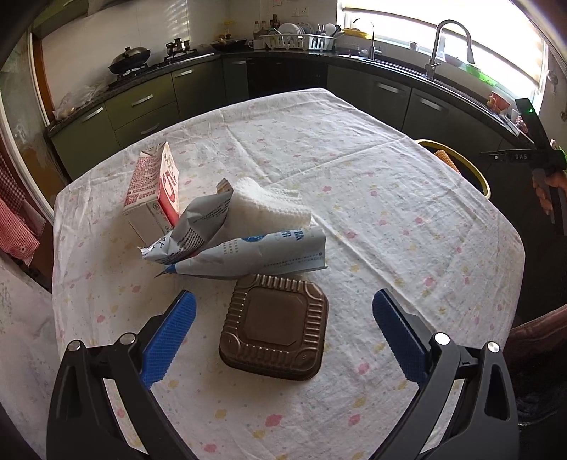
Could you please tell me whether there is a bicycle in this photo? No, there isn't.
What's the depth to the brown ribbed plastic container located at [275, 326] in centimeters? approx. 11.7 centimetres
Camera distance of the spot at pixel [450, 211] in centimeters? approx. 21.4 centimetres
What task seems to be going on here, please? The gripper seems to be reaching for the items on the table, perhaps to clear them away.
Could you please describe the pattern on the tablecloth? Small, scattered pink and yellow shapes
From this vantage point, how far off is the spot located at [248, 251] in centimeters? approx. 14.3 centimetres
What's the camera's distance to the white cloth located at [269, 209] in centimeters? approx. 16.0 centimetres
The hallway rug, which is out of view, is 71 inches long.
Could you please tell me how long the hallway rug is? 71 inches
